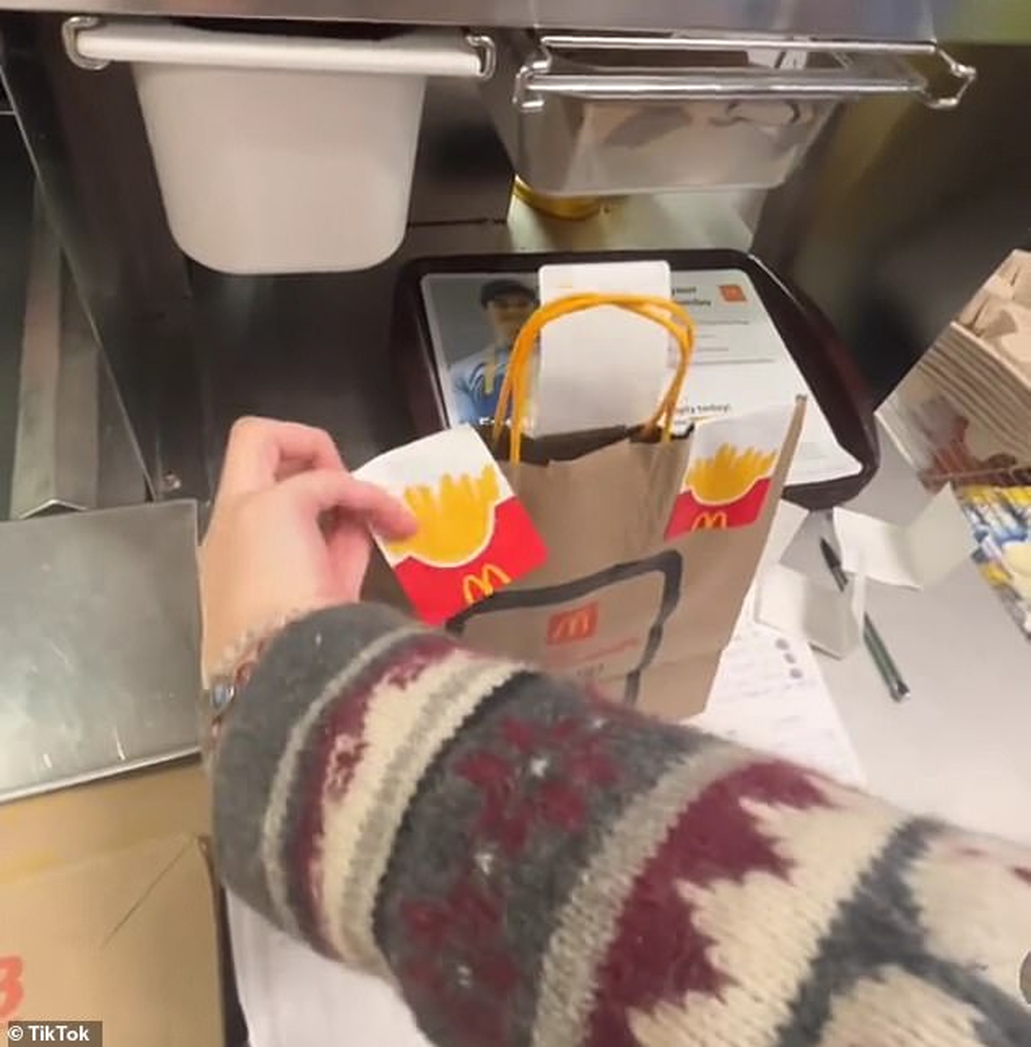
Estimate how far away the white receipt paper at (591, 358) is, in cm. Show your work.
Opposite edges: (600, 262), (600, 429)
True size across the view ~ 7.5 cm
Size in pixels = 429 - 262 = 167 px
Focal length ~ 1110 px
Distance = focal length * true size / size in pixels = 1110 * 7.5 / 167 = 49.9 cm
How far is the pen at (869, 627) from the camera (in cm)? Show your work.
Opposite edges: (819, 541), (904, 700)
True size across the view ~ 11.0 cm
Size in pixels = sqrt((904 - 819)**2 + (700 - 541)**2) = 180 px
Distance = focal length * true size / size in pixels = 1110 * 11.0 / 180 = 67.8 cm
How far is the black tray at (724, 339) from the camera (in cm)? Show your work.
Opposite edges: (392, 305), (866, 398)
True size across the view ~ 32.6 cm
Size in pixels = sqrt((866 - 392)**2 + (398 - 305)**2) = 483 px
Distance = focal length * true size / size in pixels = 1110 * 32.6 / 483 = 74.9 cm
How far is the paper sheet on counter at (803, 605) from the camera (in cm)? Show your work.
Opposite edges: (756, 611), (864, 611)
True size across the view ~ 6.7 cm
Size in pixels = 864 - 756 = 108 px
Distance = focal length * true size / size in pixels = 1110 * 6.7 / 108 = 68.9 cm
